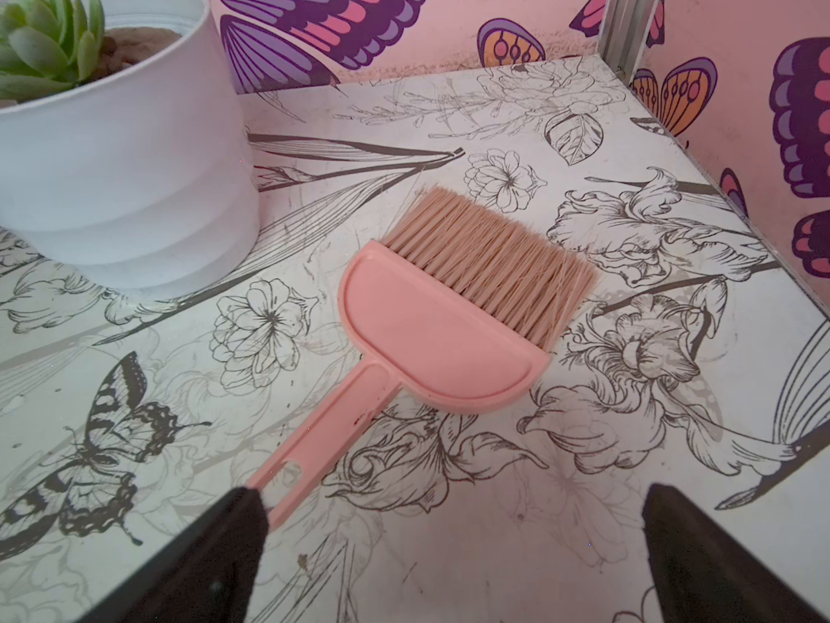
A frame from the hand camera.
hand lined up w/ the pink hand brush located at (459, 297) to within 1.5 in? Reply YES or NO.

YES

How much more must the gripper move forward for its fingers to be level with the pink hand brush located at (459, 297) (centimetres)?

12.8 cm

